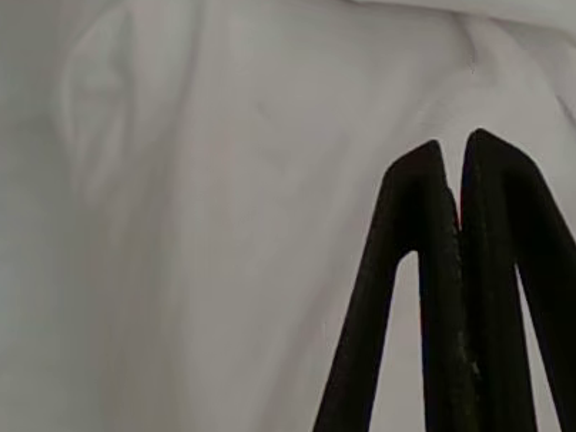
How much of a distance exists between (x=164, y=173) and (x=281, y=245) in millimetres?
57

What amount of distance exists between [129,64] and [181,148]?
6.0 centimetres

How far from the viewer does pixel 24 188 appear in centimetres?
53.6

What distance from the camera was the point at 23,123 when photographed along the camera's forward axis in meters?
0.561

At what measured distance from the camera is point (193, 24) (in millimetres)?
443

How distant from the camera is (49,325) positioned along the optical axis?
0.489 m

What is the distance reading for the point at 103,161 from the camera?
40.7 cm

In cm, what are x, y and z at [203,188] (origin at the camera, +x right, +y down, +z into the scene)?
(-3.3, -1.1, 37.9)

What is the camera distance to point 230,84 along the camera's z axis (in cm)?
42.0

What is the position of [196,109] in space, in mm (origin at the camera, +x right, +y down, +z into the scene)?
(-38, -45, 402)

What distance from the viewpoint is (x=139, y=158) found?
0.399 meters

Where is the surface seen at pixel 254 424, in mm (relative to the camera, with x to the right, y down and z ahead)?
(-11, 73, 332)

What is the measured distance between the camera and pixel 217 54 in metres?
0.428

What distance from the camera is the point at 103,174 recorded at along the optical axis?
0.404 m
